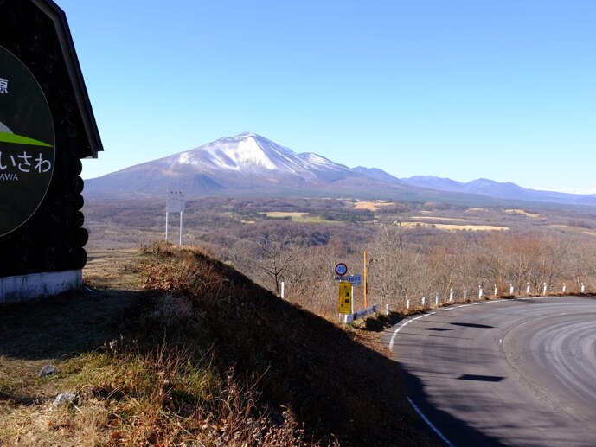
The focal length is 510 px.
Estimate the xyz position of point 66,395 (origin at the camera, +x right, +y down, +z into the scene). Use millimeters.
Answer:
(-2537, 1881, 5534)

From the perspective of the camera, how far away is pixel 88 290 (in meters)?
11.1

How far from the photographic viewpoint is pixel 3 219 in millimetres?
8999

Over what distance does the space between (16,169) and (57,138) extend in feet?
4.02

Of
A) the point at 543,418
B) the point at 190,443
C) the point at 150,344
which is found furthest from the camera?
the point at 543,418

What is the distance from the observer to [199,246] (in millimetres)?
22138

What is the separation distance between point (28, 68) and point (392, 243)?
7342cm

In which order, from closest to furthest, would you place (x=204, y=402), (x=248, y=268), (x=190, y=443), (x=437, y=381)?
(x=190, y=443) < (x=204, y=402) < (x=437, y=381) < (x=248, y=268)

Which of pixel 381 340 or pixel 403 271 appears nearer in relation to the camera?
pixel 381 340

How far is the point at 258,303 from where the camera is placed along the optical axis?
50.8 feet

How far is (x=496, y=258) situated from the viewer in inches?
3195

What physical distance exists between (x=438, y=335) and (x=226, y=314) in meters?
19.3

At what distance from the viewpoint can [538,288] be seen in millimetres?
62524

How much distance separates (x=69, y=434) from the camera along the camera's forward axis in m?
4.88

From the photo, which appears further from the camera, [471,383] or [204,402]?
[471,383]

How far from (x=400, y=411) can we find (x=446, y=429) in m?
1.71

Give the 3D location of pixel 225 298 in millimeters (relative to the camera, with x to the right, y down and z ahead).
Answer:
(-1794, 1844, 12576)

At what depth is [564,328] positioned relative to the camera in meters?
31.2

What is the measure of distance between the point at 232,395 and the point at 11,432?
2.41 meters

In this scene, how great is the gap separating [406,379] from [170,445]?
15341mm

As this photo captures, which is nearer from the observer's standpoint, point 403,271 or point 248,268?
point 248,268

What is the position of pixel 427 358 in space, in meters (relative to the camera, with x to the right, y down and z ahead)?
(5.51, 5.76, 22.47)

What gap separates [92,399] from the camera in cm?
547
